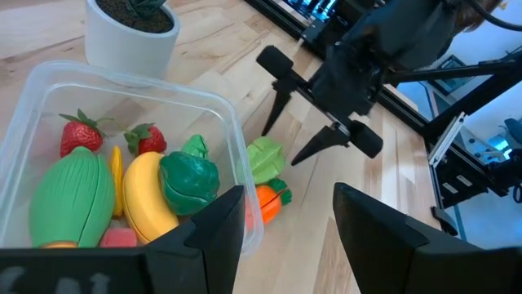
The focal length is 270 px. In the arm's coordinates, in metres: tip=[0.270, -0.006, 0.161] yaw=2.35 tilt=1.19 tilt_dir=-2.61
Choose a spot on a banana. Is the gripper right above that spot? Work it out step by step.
Banana: at (148, 196)
Where the gripper would land: below the image
Gap right in the image ~ -0.044 m
Gap up in the image ~ 0.059 m
Image right, in the arm's axes = (cos(yaw), sin(yaw)) = (cos(2.35), sin(2.35)) = (-0.703, 0.711)
Image up, in the arm's axes = (-sin(yaw), cos(yaw)) = (-0.711, -0.703)
Move = gap right * image right + gap up * image up = -0.044 * (-0.703, 0.711) + 0.059 * (-0.711, -0.703) = (-0.011, -0.073) m
Target = tip + move = (0.270, -0.006) + (-0.011, -0.073) = (0.259, -0.079) m
Length of the move = sqrt((-0.011)**2 + (-0.073)**2) = 0.074 m
Lined up (within 0.02 m)? 0.074 >= 0.02, so no
